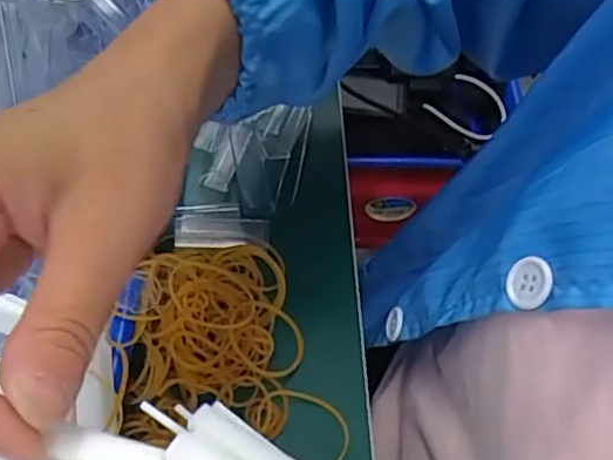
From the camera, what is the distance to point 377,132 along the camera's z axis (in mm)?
753

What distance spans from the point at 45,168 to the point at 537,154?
240 millimetres

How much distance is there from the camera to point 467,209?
38.5 centimetres

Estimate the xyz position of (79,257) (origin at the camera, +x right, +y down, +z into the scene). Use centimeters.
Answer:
(-5.8, 0.7, 16.0)

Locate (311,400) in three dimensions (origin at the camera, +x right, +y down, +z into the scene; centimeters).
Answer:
(0.1, 8.9, 33.6)

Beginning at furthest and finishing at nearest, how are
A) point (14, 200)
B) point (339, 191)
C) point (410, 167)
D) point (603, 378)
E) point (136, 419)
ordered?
point (410, 167), point (339, 191), point (136, 419), point (603, 378), point (14, 200)

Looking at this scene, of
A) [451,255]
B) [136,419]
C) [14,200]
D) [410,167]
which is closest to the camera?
[14,200]

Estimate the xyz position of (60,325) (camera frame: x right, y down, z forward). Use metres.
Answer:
(-0.061, 0.024, 0.156)

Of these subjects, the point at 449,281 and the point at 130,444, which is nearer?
the point at 130,444

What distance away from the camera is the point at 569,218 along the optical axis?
250 mm

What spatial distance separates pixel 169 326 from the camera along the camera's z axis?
0.316 m

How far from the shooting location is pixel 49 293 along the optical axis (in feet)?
0.520

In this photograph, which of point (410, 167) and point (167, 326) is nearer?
point (167, 326)

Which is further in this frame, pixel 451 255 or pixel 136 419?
pixel 451 255

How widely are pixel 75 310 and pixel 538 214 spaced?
183mm

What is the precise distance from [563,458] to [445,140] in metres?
0.587

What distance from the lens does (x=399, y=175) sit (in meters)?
0.776

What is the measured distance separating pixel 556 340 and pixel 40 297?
0.182m

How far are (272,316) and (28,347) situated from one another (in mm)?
215

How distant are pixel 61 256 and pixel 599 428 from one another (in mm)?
182

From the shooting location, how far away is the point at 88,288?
15.9 cm

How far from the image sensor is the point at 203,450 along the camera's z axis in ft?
0.571

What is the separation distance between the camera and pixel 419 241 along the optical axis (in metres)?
0.441
